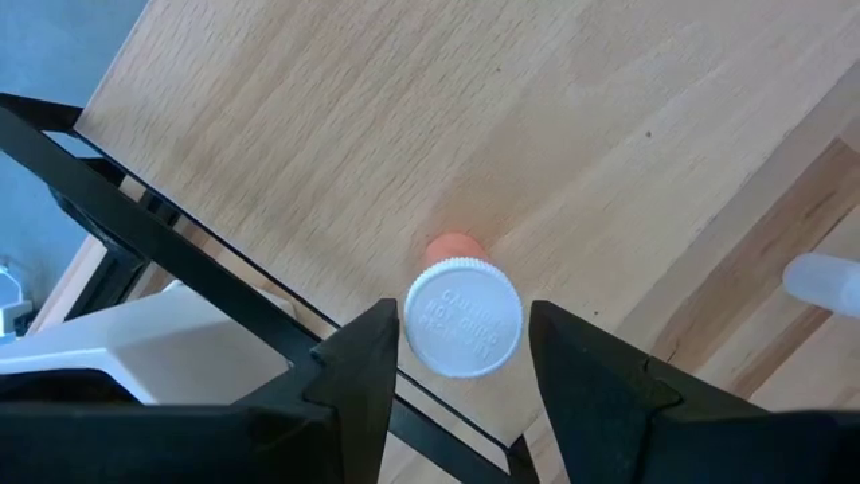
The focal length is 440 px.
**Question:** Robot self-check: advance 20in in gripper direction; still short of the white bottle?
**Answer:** no

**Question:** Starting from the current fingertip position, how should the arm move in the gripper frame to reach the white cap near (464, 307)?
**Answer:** Looks like 0.1in to the left, 0.4in up and 0.5in back.

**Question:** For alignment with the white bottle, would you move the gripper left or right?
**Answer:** Should be right.

